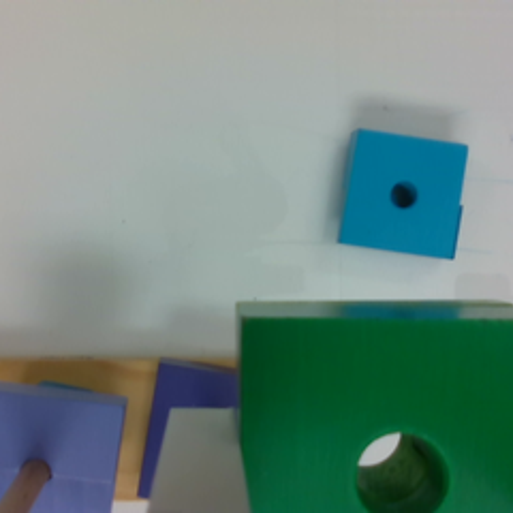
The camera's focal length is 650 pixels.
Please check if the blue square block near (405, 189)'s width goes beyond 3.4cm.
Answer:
Yes
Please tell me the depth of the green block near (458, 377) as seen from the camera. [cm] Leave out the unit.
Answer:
11
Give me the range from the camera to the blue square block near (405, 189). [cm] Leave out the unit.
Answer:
40
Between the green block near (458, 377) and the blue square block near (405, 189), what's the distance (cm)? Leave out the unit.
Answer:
31
